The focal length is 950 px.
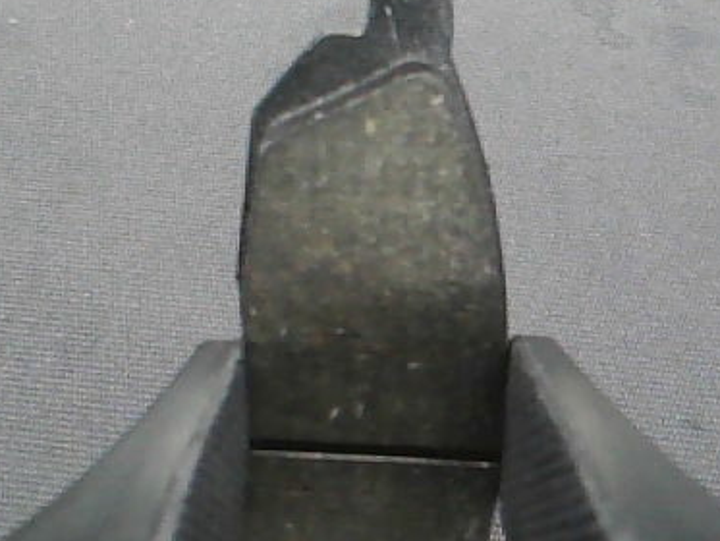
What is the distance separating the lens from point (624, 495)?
0.08 metres

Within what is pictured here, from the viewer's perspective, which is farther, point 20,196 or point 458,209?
point 20,196

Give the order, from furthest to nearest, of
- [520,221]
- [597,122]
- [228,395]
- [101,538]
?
[597,122] → [520,221] → [228,395] → [101,538]

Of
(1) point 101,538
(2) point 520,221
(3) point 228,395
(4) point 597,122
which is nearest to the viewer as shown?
(1) point 101,538

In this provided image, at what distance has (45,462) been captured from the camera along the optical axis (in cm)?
32.1

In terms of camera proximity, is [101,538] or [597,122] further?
[597,122]

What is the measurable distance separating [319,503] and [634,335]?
0.23 metres

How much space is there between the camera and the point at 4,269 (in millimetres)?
364

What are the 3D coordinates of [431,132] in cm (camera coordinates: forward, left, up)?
(11.9, -0.9, 1.7)

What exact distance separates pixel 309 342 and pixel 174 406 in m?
0.02

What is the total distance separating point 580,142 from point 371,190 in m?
0.29

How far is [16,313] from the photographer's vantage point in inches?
13.91

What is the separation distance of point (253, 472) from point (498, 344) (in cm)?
3.5

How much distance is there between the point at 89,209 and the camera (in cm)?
37.9

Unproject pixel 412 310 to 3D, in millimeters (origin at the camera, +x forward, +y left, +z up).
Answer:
(122, -7, -5)

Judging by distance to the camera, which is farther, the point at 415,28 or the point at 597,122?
the point at 597,122

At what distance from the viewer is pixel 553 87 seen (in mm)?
409

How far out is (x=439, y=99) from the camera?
11.8cm

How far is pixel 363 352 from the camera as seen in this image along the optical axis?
123 millimetres

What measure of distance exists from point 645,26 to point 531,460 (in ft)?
1.20

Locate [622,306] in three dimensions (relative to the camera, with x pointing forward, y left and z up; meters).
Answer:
(0.347, -0.095, -0.013)

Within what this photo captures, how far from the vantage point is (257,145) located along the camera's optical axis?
0.408 feet

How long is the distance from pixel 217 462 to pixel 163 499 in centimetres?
1.8
